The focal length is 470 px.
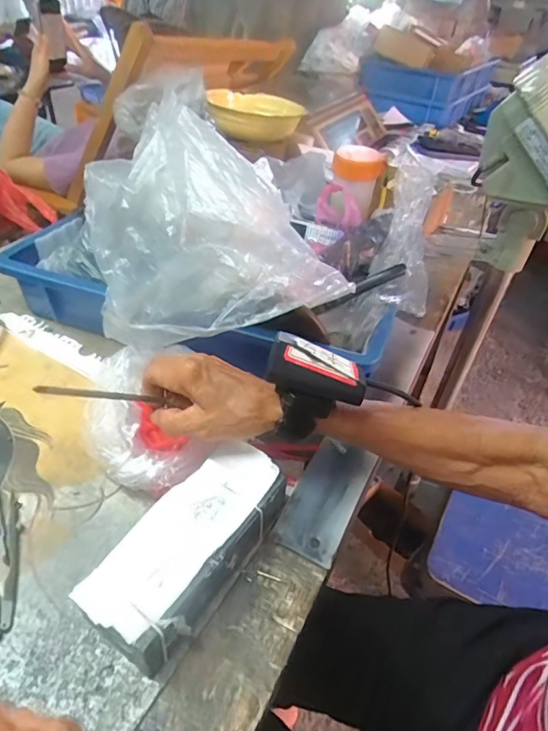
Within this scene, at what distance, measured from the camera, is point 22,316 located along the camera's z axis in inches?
21.62

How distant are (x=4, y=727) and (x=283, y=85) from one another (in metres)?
1.318

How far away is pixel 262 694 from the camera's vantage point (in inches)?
11.61

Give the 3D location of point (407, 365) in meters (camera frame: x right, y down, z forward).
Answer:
(0.146, 0.000, 0.517)

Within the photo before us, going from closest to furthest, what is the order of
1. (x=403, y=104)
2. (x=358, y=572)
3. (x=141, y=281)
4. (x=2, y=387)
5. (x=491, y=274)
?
(x=141, y=281), (x=2, y=387), (x=491, y=274), (x=358, y=572), (x=403, y=104)

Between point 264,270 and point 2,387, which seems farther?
point 2,387

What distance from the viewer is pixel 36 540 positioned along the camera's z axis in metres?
0.357

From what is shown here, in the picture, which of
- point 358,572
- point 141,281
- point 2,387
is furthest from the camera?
point 358,572

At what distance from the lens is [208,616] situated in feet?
1.071

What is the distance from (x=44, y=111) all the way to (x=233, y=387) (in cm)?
190.9

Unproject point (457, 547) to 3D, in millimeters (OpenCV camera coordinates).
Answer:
(357, 354, 924)

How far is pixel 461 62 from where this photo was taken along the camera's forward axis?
125.2 centimetres

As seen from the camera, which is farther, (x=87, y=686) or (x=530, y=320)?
(x=530, y=320)

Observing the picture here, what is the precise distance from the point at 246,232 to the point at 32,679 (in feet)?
1.115

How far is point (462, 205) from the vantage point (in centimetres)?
89.8

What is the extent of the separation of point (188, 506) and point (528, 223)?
23.06 inches

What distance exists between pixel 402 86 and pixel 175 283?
1.157 m

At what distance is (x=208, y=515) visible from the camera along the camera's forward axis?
33.4cm

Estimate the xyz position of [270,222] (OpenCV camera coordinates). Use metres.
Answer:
(-0.003, -0.119, 0.391)

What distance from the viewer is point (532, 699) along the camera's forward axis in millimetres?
327

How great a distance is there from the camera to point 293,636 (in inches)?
12.66

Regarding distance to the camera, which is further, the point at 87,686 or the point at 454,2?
the point at 454,2

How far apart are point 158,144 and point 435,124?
114.0 centimetres
